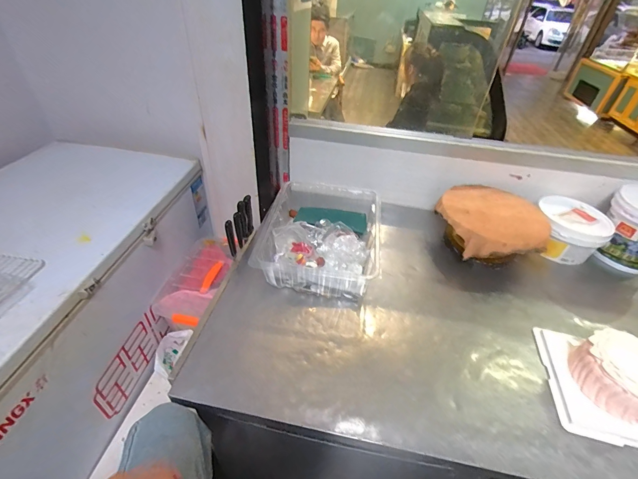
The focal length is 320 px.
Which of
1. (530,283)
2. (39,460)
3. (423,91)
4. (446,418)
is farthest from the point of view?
(423,91)

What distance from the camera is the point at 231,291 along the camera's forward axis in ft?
2.573

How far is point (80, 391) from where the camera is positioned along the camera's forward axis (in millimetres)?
756

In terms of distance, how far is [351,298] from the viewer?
800 mm

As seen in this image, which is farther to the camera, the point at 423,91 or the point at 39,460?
the point at 423,91

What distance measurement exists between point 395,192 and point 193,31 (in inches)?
30.48

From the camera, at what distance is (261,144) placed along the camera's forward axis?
101.2 centimetres

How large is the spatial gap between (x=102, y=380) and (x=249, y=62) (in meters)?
0.934

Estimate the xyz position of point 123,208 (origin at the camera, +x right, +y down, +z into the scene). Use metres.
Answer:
(-0.703, -0.113, 1.135)

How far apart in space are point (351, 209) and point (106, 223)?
0.883 m

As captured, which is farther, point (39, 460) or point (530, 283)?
point (530, 283)

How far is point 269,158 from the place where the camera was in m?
1.053

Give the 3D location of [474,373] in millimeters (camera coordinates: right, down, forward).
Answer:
(328, 283, 669)

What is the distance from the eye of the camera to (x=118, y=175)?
1093 millimetres

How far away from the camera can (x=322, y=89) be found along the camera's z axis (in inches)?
89.89

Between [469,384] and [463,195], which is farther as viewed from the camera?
[463,195]

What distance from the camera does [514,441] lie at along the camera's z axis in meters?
0.567

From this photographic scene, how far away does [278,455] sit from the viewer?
100.1cm

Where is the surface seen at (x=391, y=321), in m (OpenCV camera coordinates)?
(0.174, 0.197, 0.760)

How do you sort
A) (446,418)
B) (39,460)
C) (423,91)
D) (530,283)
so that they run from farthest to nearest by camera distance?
(423,91)
(530,283)
(39,460)
(446,418)

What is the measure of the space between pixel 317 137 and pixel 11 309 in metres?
0.885

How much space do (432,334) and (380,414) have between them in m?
0.238

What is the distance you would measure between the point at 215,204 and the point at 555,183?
116.2 cm
